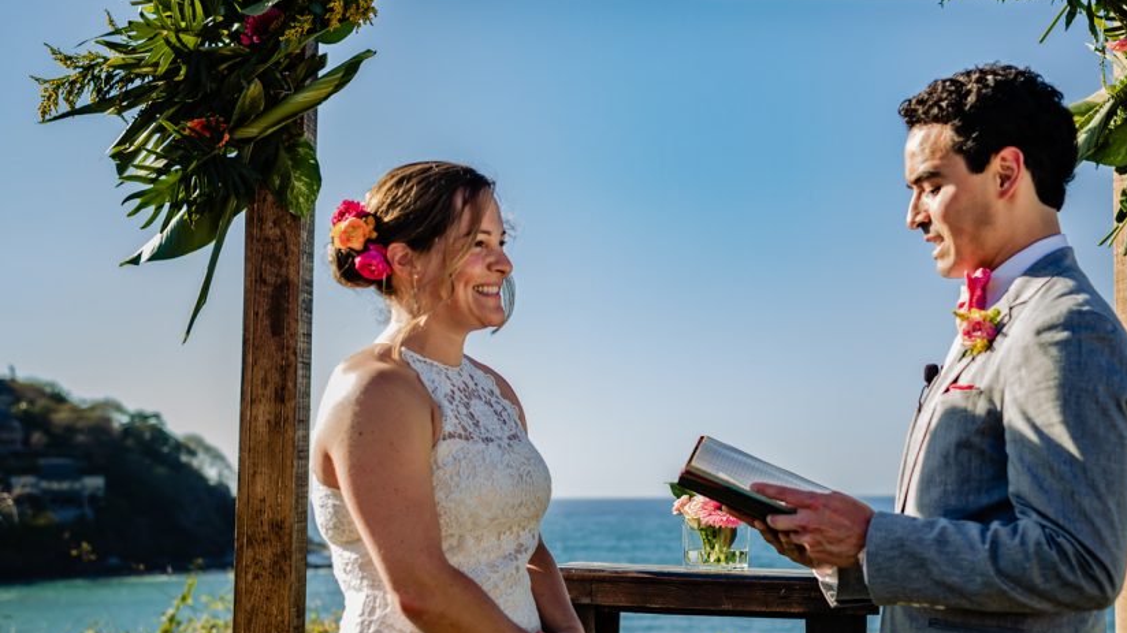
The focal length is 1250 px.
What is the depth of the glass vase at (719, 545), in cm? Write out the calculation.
Endpoints: (681, 545), (749, 545)
Real span ≈ 22.4 cm
Span in the image = 749 - 681 = 68 px
Depth = focal length * real span / span in the image = 1250 * 22.4 / 68 = 411.8 cm
